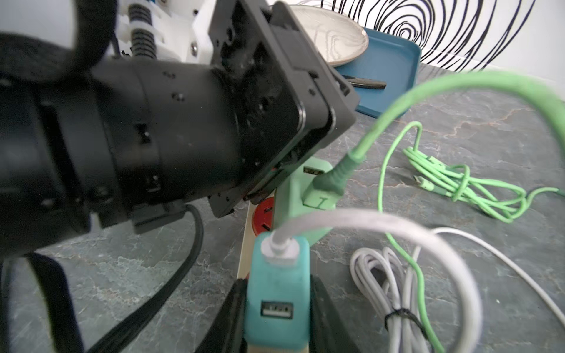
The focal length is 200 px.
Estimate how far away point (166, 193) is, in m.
0.07
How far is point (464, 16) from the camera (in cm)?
31.8
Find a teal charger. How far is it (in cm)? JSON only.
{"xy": [277, 303], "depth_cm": 7.3}
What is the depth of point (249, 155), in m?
0.08
